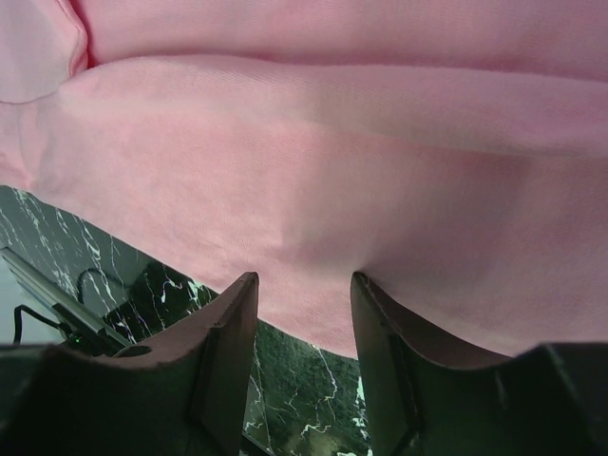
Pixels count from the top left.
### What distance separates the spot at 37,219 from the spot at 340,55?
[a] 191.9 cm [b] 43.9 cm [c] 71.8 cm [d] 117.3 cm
[b]

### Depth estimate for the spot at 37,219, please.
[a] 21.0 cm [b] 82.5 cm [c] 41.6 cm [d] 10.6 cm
[c]

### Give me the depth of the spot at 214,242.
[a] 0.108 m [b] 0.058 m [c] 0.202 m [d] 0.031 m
[c]

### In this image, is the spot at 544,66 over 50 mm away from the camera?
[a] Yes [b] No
[a]

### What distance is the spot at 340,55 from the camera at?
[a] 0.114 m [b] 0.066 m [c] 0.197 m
[a]

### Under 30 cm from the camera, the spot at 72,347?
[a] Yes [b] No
[b]

